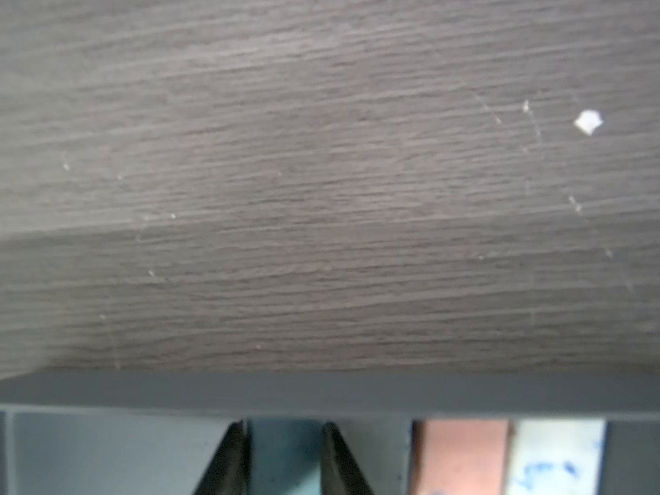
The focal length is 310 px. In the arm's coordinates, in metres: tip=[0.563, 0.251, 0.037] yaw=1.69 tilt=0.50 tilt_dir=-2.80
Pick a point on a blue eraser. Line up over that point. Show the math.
Blue eraser: pixel (282, 475)
Where the gripper would land: (293, 436)
Offset right in the picture ≈ -0.001 m
Offset up in the picture ≈ -0.004 m
Picture right, in the arm's axes = (cos(yaw), sin(yaw)) = (cos(1.69), sin(1.69)) = (-0.119, 0.993)
Picture up, in the arm's axes = (-sin(yaw), cos(yaw)) = (-0.993, -0.119)
Move = offset right · picture right + offset up · picture up = -0.001 · (-0.119, 0.993) + (-0.004) · (-0.993, -0.119) = (0.004, -0.001) m
New position = tip + move = (0.563, 0.251) + (0.004, -0.001) = (0.567, 0.250) m
Distance to move = √(0.004² + (-0.001)²) = 0.004 m
Lined up before the move (within 0.02 m)? 0.004 < 0.02, so yes
